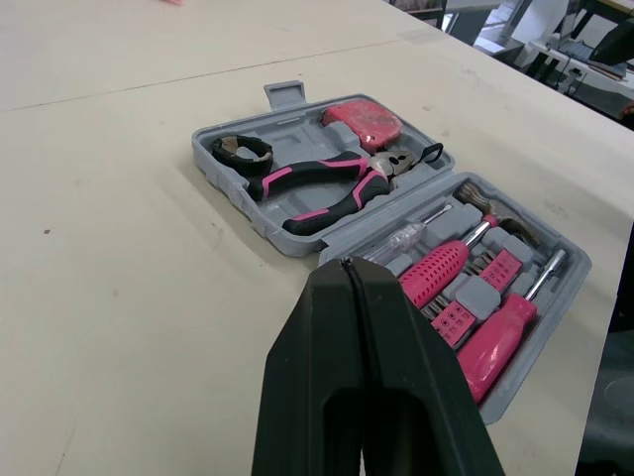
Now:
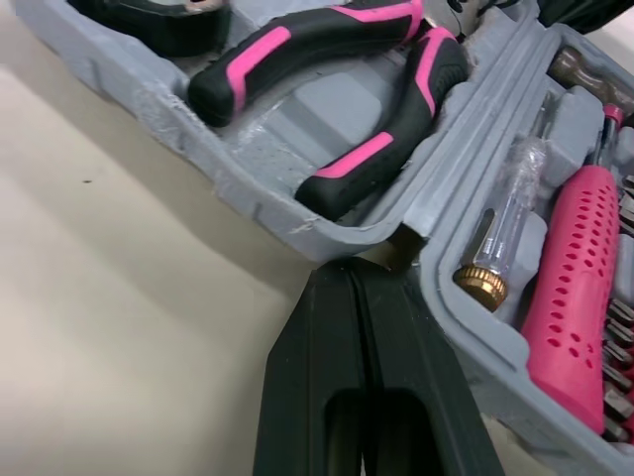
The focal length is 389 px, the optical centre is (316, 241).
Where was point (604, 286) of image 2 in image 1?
[428, 285]
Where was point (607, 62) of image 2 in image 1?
[498, 193]
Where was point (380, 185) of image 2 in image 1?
[319, 228]
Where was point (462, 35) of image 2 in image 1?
[393, 174]
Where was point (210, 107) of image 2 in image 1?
[255, 194]
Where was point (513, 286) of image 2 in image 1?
hidden
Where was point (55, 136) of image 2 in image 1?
[198, 200]
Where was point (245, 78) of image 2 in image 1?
[269, 183]
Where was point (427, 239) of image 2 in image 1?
[329, 245]
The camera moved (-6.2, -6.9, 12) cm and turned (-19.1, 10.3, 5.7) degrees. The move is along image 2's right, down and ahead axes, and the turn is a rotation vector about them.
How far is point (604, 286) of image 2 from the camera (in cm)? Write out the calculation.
In image 1: (428, 285)
Lens distortion: small
Without the rotation = (428, 285) rotated by (19.1, -10.3, -5.7) degrees = (354, 146)
Disparity in x = 354 - 604 = -250 px
Pixels from centre = 354 - 316 = 38 px
Depth = (focal length × move right - pixels from centre × move ahead) / disparity = (389 × (-6.2) - 38 × 12) / (-250) = (-2411.8 - 456) / (-250) = -2867.8 / (-250) = 11.5 cm
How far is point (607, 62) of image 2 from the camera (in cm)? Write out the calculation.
In image 1: (498, 193)
Lens distortion: small
Without the rotation = (498, 193) rotated by (19.1, -10.3, -5.7) degrees = (420, 42)
Disparity in x = 420 - 607 = -187 px
Pixels from centre = 420 - 316 = 104 px
Depth = (focal length × move right - pixels from centre × move ahead) / disparity = (389 × (-6.2) - 104 × 12) / (-187) = (-2411.8 - 1248) / (-187) = -3659.8 / (-187) = 19.6 cm
